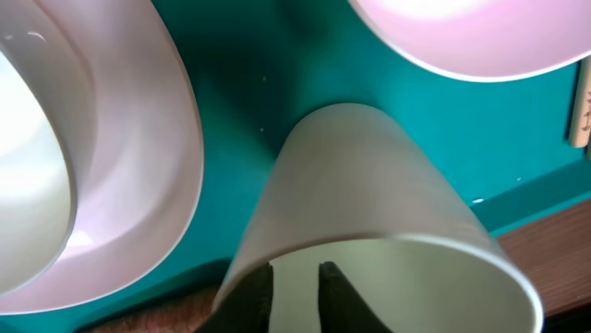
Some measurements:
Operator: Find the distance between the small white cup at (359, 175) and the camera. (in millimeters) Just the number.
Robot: 79
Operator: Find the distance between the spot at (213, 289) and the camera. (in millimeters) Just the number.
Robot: 183
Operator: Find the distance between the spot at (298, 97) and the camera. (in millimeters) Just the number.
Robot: 129
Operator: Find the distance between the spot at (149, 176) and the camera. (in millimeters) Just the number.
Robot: 134
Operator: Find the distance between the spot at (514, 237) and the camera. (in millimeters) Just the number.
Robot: 205
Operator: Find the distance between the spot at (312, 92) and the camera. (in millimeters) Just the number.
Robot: 129
